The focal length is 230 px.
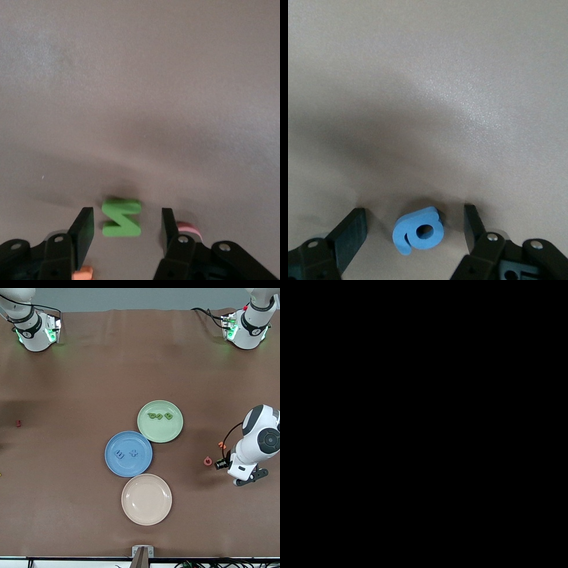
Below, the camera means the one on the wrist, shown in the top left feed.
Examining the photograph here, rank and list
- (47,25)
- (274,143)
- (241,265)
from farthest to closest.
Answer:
(274,143) > (47,25) > (241,265)

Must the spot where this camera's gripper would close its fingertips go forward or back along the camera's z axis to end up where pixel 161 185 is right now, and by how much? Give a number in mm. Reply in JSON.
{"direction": "forward", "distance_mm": 25}

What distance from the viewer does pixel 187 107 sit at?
0.177 meters

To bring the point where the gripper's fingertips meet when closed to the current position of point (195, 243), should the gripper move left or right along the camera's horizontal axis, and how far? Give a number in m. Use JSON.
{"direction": "right", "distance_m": 0.038}

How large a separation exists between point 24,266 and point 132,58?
145mm

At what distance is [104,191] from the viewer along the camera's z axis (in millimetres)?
188

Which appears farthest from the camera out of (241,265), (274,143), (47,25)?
(274,143)

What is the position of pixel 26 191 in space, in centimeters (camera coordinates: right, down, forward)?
(-9.4, 4.2, 18.5)

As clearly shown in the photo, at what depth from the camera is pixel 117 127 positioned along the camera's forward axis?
17.8 centimetres

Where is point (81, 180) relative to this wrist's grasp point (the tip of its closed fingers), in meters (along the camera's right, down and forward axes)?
(-0.038, -0.031, 0.022)

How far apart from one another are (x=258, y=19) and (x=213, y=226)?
0.558 ft

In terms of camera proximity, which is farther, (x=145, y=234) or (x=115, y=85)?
(x=145, y=234)

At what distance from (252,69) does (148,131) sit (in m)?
0.094

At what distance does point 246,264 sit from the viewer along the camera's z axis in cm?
9.5

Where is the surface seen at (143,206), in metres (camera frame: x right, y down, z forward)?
(0.003, 0.056, 0.191)

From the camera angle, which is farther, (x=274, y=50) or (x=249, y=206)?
(x=249, y=206)

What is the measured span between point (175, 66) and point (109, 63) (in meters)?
0.050

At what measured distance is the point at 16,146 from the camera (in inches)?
7.02

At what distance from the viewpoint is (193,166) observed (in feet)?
0.610

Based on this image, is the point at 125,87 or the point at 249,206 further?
the point at 249,206

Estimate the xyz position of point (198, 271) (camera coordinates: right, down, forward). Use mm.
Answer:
(27, 61, 104)

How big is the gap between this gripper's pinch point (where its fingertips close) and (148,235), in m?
0.041

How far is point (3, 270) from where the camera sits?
3.71 inches

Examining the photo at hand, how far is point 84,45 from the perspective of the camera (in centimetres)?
16.6

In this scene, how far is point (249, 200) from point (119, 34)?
172mm

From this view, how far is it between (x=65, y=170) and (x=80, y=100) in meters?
0.058

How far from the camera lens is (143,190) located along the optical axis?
188mm
